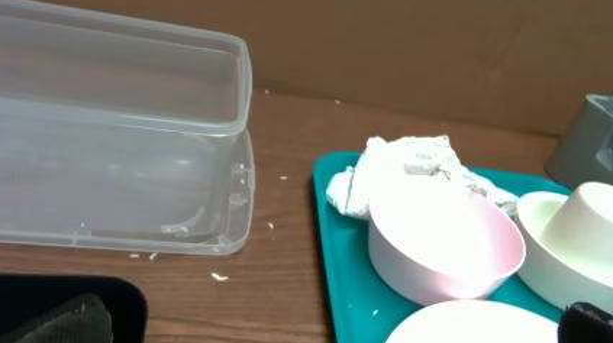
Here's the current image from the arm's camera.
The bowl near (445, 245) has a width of 11.5 centimeters.
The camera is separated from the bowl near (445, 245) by 37.4 centimeters.
